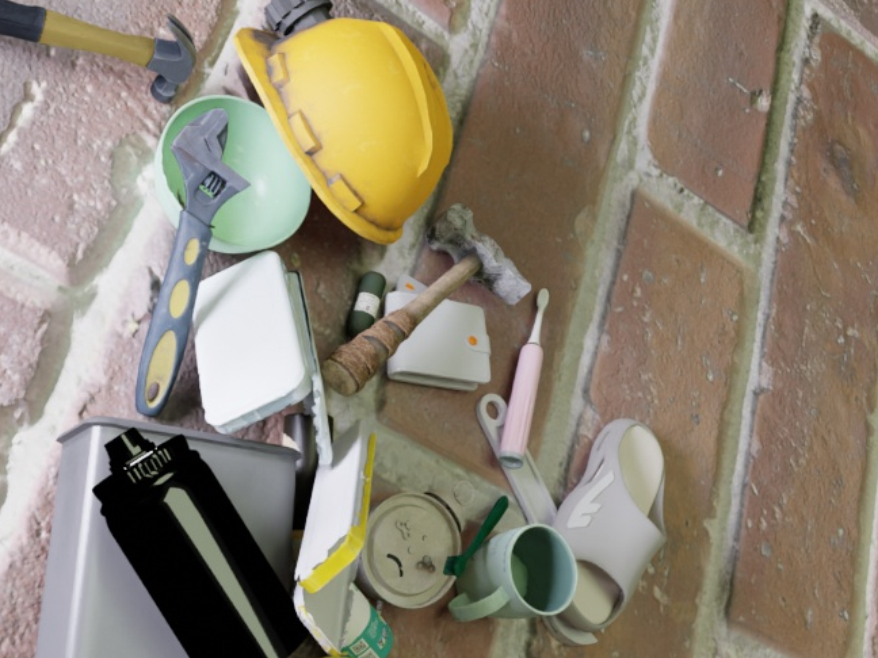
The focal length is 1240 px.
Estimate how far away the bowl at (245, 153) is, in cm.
115.3
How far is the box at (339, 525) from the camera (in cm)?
101.0
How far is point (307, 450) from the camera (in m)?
1.097
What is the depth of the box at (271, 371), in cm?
109.4
